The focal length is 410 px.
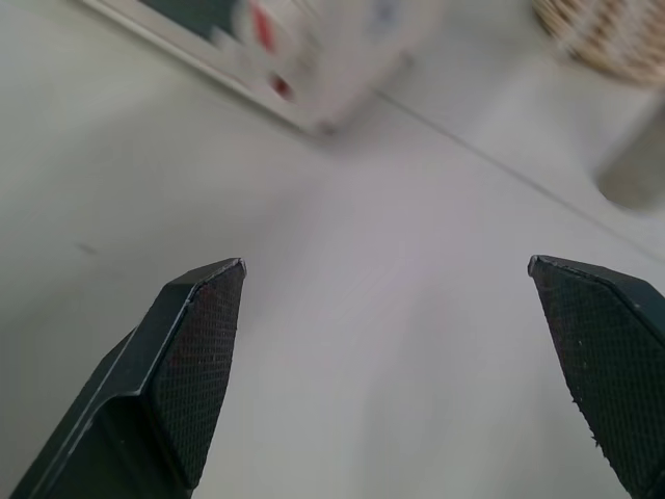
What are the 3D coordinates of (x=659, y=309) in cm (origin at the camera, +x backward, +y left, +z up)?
(-6.7, -5.5, -1.0)

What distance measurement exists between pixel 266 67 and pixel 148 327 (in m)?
0.208

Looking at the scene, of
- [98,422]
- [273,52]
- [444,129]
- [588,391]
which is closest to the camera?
[98,422]

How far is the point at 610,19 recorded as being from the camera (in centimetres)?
32.8

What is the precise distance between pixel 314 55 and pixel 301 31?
15 millimetres

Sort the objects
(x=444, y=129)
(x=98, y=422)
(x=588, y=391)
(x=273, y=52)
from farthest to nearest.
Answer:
(x=444, y=129) → (x=273, y=52) → (x=588, y=391) → (x=98, y=422)

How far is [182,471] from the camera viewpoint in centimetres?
6.5

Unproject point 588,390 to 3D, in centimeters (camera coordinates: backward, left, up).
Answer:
(-7.9, -5.1, -2.7)

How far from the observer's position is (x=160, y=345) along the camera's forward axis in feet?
0.207

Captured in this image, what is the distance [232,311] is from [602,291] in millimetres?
75

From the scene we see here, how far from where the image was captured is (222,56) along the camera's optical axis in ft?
0.828

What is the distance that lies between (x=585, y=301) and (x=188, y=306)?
0.248ft

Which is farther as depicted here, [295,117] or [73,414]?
[295,117]

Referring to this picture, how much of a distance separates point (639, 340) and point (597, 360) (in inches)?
0.46

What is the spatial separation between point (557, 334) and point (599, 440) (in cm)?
2.3

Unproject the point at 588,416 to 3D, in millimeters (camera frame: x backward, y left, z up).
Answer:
(-79, -51, -32)

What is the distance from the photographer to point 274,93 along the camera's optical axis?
9.82 inches

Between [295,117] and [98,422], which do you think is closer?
[98,422]

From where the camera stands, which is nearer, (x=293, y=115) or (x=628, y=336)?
(x=628, y=336)

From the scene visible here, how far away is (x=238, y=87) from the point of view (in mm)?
264

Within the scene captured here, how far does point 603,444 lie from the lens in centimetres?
7.4

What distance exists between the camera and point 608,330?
0.073 m

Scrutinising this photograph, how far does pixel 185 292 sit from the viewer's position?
0.244ft
